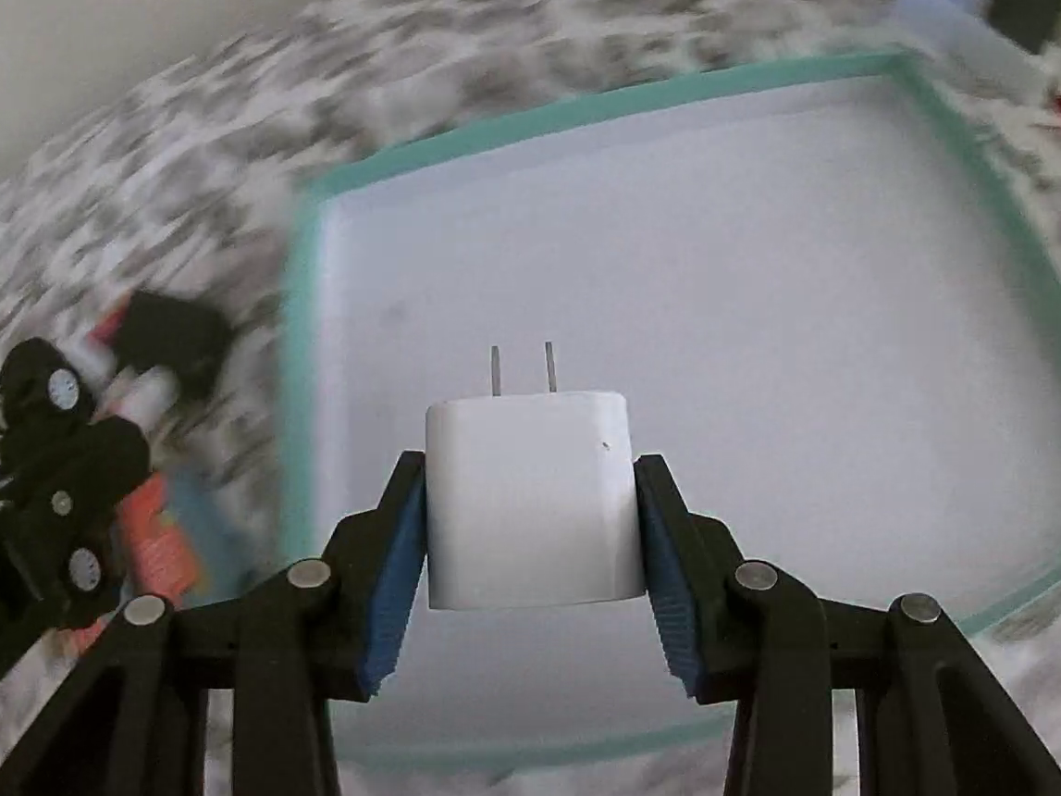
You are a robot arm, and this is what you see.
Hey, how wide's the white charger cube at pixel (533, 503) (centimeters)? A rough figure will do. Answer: Best guess: 4 centimetres.
